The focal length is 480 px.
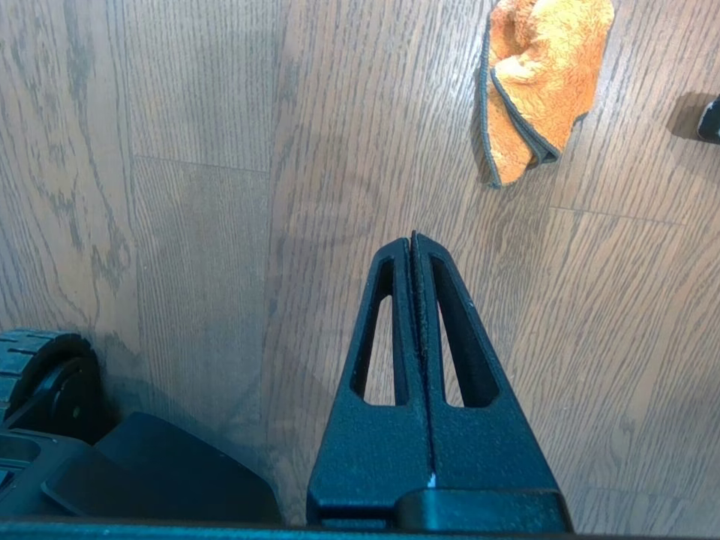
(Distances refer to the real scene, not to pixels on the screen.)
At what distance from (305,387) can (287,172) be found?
0.22 metres

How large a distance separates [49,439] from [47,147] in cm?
25.6

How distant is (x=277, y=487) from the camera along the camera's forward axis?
0.56 metres

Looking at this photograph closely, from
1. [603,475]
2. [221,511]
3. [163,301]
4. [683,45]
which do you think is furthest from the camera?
[603,475]

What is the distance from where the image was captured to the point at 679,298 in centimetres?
45.0

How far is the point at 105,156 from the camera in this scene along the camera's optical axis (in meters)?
0.44

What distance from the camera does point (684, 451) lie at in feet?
1.68

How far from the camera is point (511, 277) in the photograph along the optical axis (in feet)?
1.48

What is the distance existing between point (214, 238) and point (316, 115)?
0.491 ft

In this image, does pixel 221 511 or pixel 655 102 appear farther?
pixel 221 511

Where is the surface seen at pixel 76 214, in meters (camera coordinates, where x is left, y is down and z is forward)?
(0.268, -0.052, 0.458)

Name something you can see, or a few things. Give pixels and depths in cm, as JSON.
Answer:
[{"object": "cloth", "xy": [543, 82], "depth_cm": 33.5}]

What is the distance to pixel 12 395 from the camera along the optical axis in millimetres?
394

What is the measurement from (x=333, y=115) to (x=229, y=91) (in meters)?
0.09

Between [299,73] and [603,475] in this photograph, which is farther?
[603,475]

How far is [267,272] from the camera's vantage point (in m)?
0.47

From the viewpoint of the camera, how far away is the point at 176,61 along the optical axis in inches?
15.86

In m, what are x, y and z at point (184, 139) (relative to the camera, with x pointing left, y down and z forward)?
(0.154, -0.115, 0.426)
